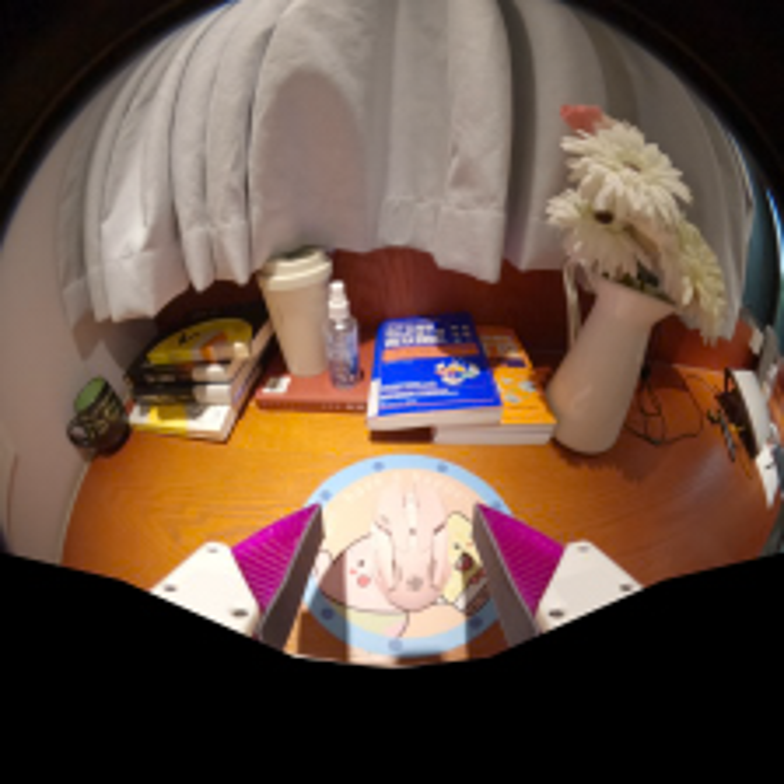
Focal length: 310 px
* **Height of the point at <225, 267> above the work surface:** 20.3 centimeters.
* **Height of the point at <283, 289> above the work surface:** 16.0 centimeters.
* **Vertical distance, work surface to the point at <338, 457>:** 0.0 centimeters.
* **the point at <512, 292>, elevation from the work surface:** 10.2 centimeters.
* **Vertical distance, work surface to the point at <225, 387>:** 5.6 centimeters.
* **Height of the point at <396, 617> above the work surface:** 0.0 centimeters.
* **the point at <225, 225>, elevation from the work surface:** 24.9 centimeters.
